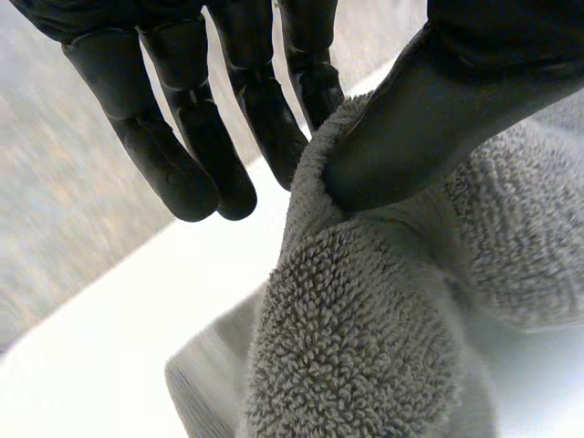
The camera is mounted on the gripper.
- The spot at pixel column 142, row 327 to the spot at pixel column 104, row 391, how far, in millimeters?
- 77 mm
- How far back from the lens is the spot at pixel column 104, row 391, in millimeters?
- 357 mm
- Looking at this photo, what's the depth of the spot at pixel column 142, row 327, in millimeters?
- 416 mm
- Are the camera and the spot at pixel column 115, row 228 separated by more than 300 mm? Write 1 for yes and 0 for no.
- 1
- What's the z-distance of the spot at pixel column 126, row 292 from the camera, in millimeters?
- 508 mm
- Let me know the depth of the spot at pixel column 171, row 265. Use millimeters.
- 510 mm
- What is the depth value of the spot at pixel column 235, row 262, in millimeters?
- 429 mm
